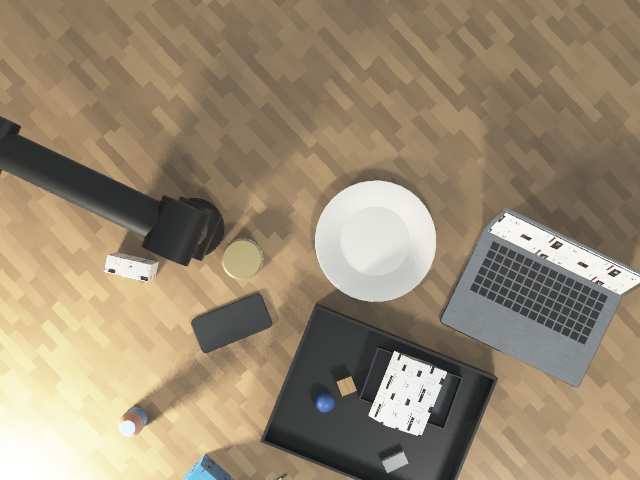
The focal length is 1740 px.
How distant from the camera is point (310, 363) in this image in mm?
3613

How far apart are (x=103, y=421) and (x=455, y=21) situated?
43.41 inches

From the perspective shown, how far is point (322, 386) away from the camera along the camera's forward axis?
3.614 m

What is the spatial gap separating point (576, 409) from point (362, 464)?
45.8 centimetres

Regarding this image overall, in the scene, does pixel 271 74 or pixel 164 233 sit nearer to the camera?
pixel 164 233

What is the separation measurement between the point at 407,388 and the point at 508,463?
0.953 ft

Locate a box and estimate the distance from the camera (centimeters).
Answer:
(407,393), 351.8 centimeters

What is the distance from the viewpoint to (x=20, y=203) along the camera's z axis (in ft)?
11.839

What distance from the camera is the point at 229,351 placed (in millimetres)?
3615

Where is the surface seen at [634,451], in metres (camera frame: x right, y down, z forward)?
(0.653, 0.439, 3.619)

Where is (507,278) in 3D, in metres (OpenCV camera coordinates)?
(0.387, 0.079, 3.599)

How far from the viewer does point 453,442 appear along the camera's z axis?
3.616 metres

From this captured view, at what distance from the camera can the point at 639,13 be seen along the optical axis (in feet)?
11.808

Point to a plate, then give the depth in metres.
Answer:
(375,241), 3.606 metres

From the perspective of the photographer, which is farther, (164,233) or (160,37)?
(160,37)

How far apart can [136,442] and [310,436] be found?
0.361 metres

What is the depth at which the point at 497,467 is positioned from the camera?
3.620 metres

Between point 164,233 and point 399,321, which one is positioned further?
point 399,321

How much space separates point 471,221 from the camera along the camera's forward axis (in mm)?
3609
